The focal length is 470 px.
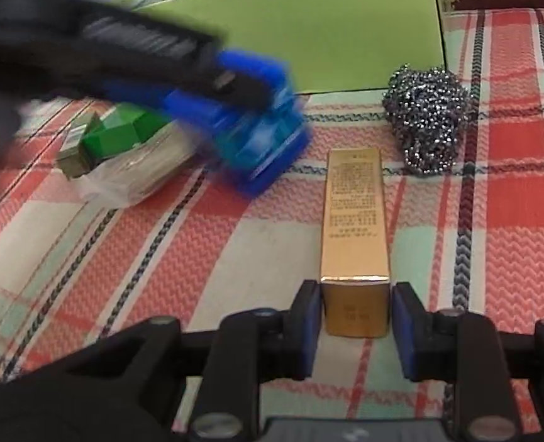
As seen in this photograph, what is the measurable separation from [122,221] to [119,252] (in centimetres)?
2.8

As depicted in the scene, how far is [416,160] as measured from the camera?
8.63 inches

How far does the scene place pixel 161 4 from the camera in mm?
299

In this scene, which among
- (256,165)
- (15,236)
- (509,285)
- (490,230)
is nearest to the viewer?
(509,285)

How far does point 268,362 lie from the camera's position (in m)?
0.095

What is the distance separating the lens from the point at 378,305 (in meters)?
0.138

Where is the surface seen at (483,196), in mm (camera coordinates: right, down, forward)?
(98, -11, 201)

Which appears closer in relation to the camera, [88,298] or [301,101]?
[88,298]

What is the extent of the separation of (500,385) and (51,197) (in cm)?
33.1

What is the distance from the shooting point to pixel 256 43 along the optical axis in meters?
0.299

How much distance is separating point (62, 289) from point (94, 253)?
0.095 feet

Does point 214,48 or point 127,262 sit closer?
point 214,48

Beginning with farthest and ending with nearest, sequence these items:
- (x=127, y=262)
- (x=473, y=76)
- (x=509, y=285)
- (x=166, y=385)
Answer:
(x=473, y=76)
(x=127, y=262)
(x=509, y=285)
(x=166, y=385)

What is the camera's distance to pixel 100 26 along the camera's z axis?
120 mm

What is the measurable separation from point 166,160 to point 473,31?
250mm

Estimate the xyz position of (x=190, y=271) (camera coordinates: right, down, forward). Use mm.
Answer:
(-40, 24, 224)

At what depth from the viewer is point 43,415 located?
0.060 metres

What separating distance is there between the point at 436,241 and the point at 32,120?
460 millimetres

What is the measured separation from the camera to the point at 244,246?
8.92 inches

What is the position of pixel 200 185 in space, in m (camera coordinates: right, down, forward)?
(-0.043, -0.020, 0.276)

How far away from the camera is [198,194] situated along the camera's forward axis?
10.61 inches

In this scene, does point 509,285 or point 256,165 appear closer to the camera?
point 509,285

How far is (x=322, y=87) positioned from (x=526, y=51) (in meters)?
0.146
